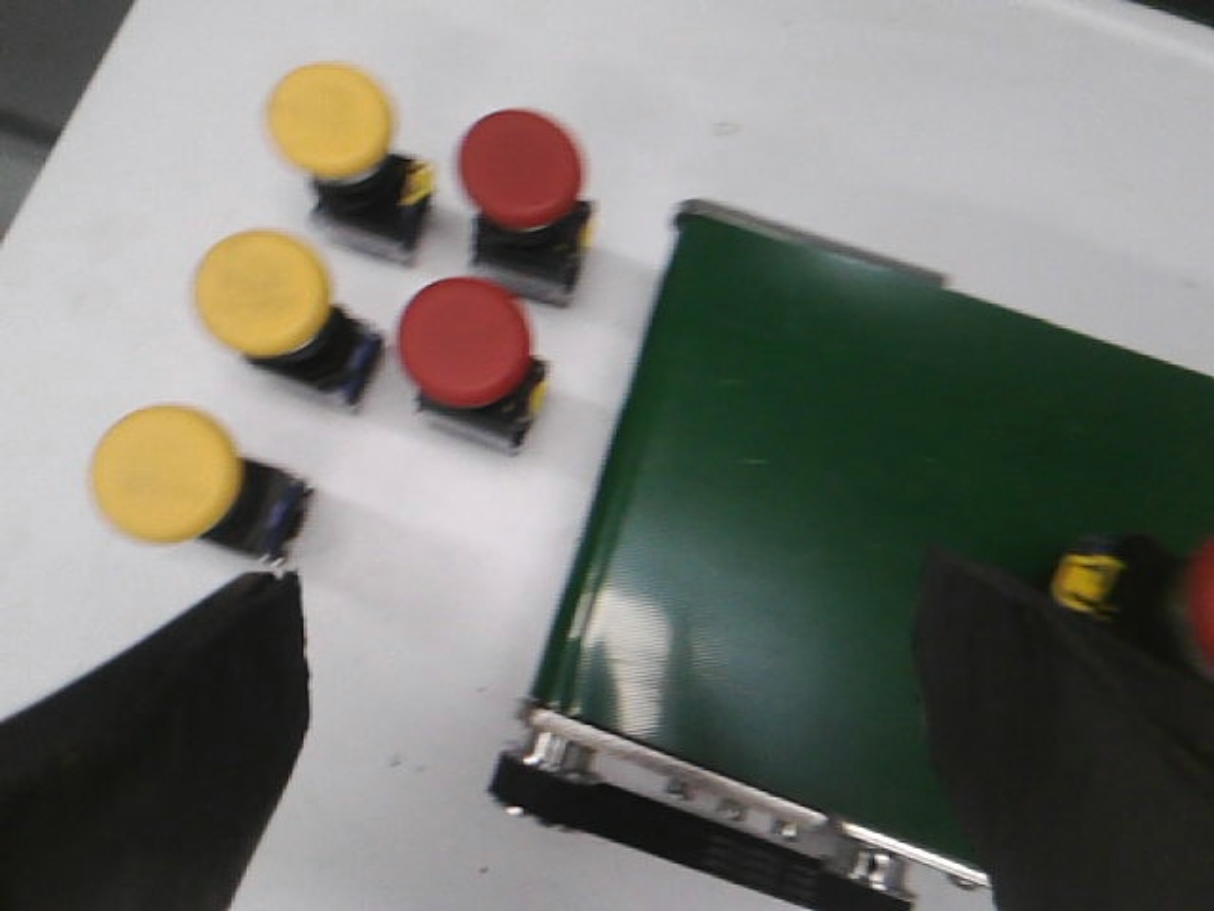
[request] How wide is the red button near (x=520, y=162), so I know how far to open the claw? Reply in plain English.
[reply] I'd say 3.5 cm.
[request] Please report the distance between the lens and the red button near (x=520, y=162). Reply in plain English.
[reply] Around 27.2 cm.
